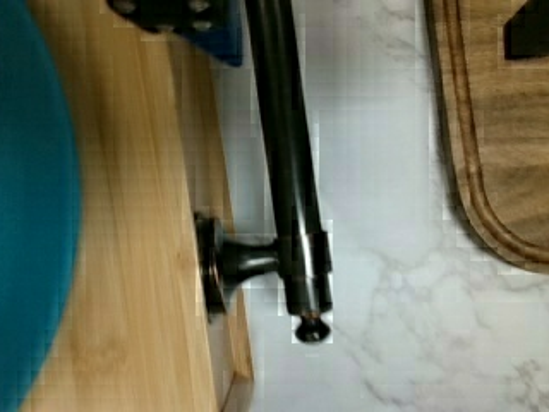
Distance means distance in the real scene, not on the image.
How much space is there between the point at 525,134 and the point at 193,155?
0.19 metres

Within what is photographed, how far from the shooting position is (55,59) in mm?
198

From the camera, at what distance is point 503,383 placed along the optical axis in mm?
323

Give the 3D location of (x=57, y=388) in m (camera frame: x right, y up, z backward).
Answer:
(-0.083, -0.070, -0.202)

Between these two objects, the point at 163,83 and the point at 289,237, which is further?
the point at 289,237

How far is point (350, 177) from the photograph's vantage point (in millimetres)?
325

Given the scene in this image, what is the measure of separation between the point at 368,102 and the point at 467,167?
0.230ft

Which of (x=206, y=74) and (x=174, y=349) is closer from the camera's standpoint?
(x=174, y=349)

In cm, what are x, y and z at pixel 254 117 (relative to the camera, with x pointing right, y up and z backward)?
(-1.2, 5.5, -32.8)

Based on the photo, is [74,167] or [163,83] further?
[163,83]

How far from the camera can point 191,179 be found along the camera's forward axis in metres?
0.21

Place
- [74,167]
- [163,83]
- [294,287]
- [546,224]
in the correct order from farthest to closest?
[546,224]
[294,287]
[163,83]
[74,167]

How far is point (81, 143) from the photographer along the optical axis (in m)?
0.20

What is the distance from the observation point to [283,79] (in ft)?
0.78

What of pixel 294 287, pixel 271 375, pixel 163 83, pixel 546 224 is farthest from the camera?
pixel 271 375

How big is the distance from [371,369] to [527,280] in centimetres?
10.8

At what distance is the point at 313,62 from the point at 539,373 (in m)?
0.23

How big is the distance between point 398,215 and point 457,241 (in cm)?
3.8

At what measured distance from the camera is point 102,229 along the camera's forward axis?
0.652 feet

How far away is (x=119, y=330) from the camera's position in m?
0.20

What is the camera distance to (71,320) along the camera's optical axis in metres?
0.20

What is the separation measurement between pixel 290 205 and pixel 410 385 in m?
0.16

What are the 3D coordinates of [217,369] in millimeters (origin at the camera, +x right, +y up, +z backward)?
(-23, -67, -216)
